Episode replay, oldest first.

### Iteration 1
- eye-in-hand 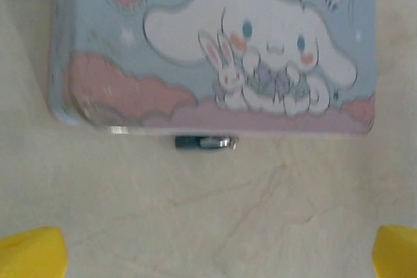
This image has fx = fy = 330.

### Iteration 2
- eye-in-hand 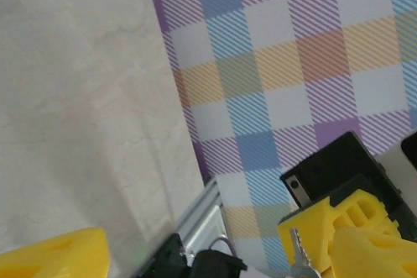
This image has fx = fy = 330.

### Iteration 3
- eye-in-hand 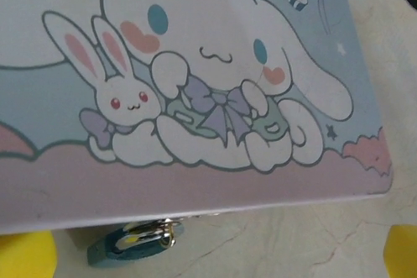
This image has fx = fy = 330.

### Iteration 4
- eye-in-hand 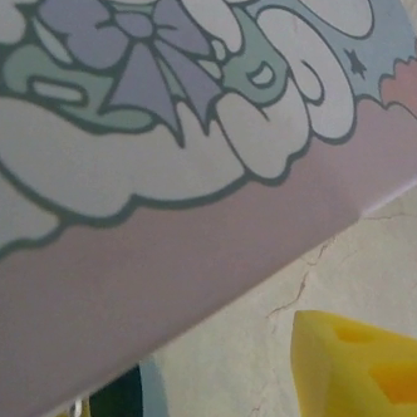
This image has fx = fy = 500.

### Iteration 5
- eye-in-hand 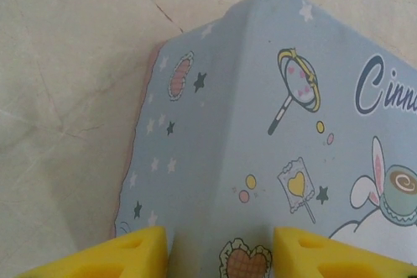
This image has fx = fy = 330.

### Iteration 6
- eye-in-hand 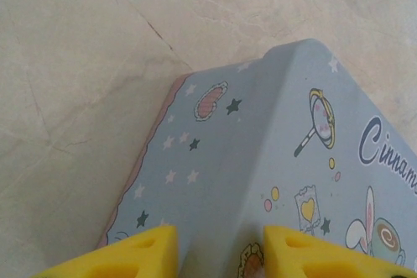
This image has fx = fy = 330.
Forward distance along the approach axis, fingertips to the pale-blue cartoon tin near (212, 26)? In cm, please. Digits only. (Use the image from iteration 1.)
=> 7.0
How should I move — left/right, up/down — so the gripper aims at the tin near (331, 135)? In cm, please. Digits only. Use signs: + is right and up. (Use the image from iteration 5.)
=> +3.7, +2.0
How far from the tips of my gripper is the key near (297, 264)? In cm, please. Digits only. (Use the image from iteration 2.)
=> 7.0
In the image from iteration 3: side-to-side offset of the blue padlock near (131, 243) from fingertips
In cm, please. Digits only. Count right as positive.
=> -3.2
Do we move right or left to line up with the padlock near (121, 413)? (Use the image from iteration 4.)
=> left
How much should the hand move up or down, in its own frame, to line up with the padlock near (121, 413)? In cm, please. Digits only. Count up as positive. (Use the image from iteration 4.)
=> -1.8
